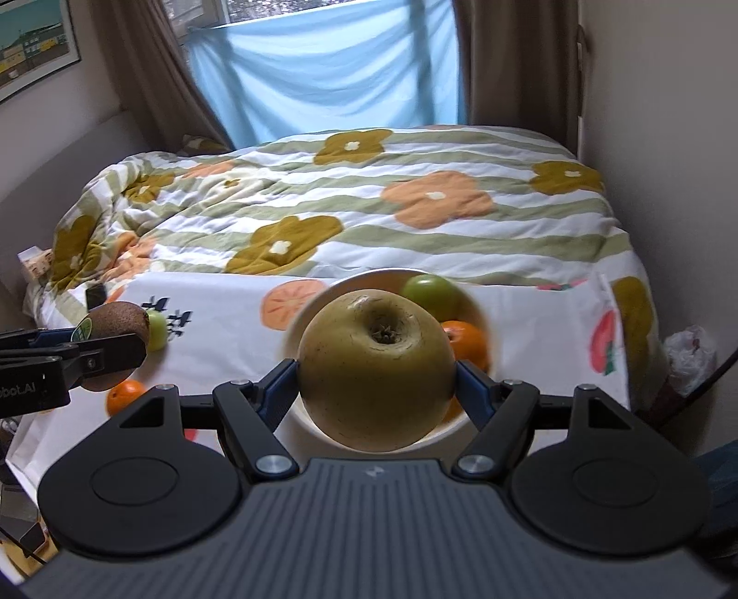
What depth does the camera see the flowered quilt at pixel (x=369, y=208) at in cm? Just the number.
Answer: 83.8
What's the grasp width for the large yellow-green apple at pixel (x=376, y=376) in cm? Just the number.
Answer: 5.6
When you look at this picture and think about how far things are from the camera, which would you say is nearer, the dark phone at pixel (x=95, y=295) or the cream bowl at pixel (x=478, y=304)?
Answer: cream bowl
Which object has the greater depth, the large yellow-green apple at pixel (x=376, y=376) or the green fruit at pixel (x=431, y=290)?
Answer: green fruit
